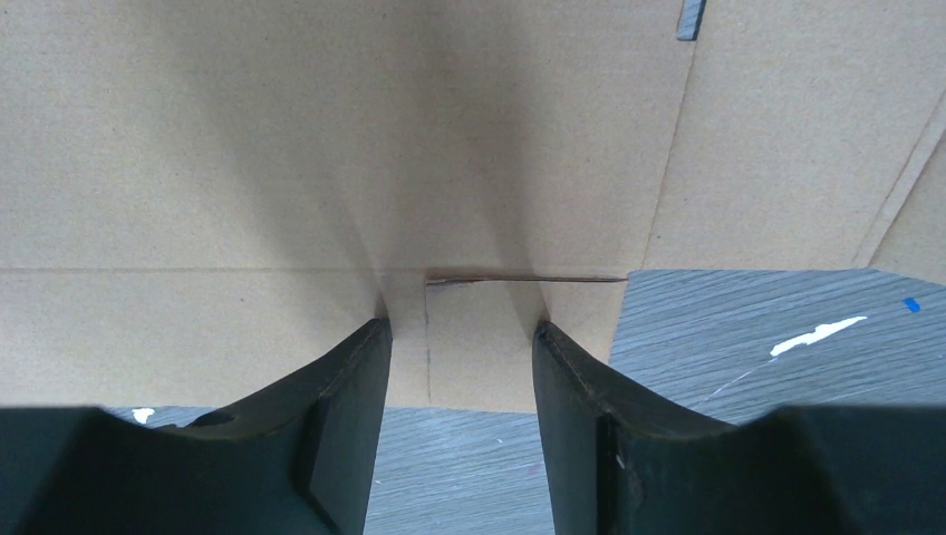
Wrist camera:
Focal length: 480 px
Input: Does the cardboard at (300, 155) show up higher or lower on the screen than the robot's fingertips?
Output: Higher
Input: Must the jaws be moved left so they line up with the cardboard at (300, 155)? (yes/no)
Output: Yes
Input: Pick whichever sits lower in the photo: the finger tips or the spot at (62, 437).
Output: The spot at (62, 437)
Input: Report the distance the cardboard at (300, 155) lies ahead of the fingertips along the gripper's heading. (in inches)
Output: 0.5 inches
